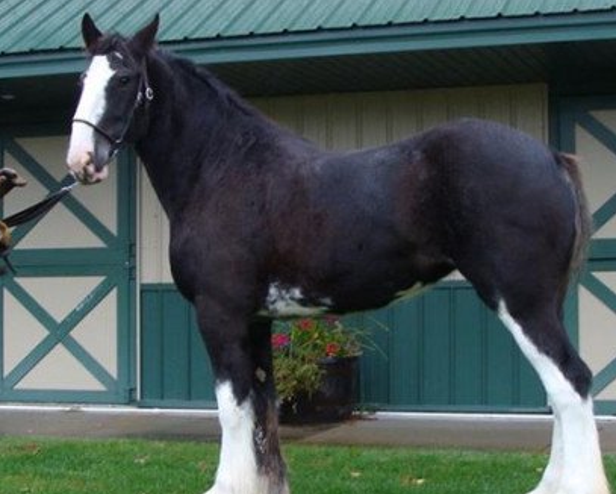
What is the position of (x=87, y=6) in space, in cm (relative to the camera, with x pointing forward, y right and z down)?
(1085, -185, -201)

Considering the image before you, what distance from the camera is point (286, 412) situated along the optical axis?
9919 mm

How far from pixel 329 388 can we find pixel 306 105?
2.49 metres

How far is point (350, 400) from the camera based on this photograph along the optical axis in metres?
10.2

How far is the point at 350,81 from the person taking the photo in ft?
33.8

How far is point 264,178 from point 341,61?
345 centimetres

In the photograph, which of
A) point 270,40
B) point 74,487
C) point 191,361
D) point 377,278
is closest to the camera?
point 377,278

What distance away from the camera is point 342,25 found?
30.0 feet

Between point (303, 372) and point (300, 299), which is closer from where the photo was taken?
point (300, 299)

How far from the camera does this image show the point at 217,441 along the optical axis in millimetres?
9128

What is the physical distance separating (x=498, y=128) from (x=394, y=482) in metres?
2.28

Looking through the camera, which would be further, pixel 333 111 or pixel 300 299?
pixel 333 111

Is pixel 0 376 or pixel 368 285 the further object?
pixel 0 376

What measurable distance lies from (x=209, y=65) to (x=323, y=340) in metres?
2.29

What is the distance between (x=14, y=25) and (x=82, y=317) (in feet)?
8.65

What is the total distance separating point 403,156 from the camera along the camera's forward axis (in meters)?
5.99

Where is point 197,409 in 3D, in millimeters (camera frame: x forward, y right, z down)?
(11100, -944, 1391)

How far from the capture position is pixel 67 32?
10.2 m

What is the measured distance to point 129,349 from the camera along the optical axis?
11.4 metres

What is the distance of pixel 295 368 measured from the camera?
32.0 ft

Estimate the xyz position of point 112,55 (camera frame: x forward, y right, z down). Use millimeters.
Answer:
(6057, -912, -894)

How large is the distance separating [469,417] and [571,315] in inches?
44.5

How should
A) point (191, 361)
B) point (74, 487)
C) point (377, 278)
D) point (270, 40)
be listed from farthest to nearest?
1. point (191, 361)
2. point (270, 40)
3. point (74, 487)
4. point (377, 278)
